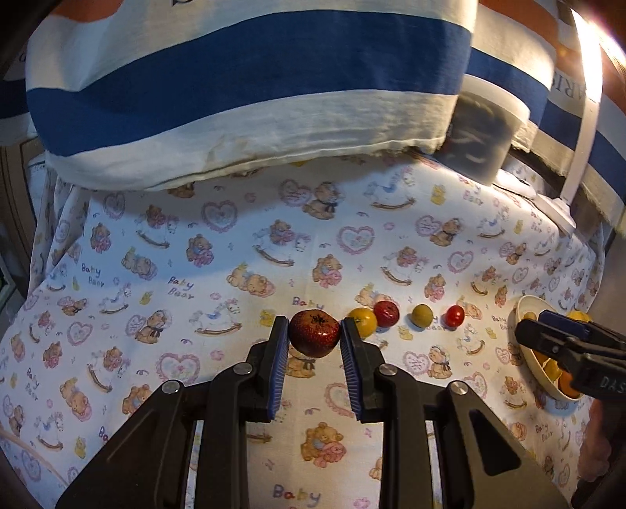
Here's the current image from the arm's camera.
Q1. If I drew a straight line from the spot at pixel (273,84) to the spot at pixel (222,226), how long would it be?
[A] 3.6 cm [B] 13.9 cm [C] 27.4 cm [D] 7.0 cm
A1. [B] 13.9 cm

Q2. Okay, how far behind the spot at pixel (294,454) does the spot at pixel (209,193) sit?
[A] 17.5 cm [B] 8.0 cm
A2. [B] 8.0 cm

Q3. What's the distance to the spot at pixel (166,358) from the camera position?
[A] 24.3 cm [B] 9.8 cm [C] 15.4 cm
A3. [C] 15.4 cm

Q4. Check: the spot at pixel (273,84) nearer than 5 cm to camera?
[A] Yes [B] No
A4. [B] No

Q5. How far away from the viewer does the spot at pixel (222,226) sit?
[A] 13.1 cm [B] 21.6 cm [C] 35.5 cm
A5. [B] 21.6 cm

